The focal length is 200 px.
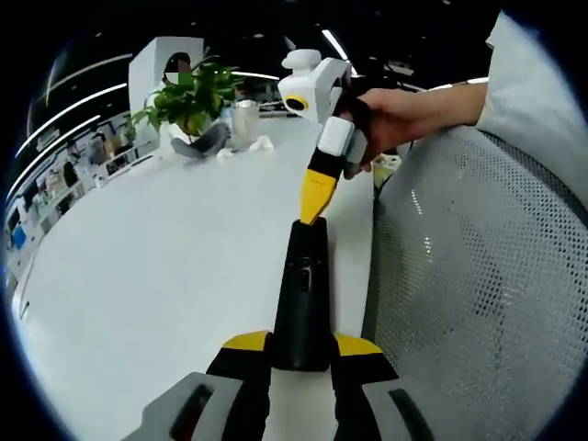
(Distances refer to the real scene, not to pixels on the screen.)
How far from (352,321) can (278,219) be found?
14.6 cm

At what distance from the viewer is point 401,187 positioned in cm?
21.9

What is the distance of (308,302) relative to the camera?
0.122 metres

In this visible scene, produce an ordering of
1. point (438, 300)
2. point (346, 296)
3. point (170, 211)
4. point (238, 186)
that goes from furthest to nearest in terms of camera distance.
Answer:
point (238, 186) → point (170, 211) → point (346, 296) → point (438, 300)

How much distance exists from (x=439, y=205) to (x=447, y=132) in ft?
0.302

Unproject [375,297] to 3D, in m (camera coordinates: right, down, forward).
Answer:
(0.071, 0.060, 0.176)

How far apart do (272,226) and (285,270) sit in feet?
0.270

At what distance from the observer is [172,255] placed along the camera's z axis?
0.181 metres

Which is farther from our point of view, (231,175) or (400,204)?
(231,175)

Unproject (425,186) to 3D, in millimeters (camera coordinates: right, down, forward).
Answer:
(131, -53, 174)

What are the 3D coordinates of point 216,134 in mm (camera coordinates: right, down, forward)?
(-261, -303, 479)

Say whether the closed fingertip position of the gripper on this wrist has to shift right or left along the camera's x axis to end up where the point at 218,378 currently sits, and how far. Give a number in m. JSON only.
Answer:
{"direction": "left", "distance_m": 0.030}

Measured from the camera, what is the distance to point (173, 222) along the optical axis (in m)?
0.229

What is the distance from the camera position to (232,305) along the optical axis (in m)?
0.142

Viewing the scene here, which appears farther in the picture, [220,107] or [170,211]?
[220,107]

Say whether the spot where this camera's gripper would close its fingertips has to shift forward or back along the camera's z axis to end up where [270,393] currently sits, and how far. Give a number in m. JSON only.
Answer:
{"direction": "back", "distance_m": 0.033}

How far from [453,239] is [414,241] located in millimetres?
47

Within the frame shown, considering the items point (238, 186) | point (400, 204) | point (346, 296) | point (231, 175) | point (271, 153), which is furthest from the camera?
point (271, 153)

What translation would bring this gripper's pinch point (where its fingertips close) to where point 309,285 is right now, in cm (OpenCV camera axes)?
(0.6, -1.6, 1.0)

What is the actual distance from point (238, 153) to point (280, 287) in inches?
17.47

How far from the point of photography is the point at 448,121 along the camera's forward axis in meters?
0.137

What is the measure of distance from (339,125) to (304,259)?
112mm

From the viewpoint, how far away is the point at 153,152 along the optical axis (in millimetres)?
701

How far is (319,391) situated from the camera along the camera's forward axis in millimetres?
93

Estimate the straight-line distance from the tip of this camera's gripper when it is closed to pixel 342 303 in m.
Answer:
0.039

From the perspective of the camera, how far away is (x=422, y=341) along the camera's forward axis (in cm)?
10.5

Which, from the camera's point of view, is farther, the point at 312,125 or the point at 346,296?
the point at 312,125
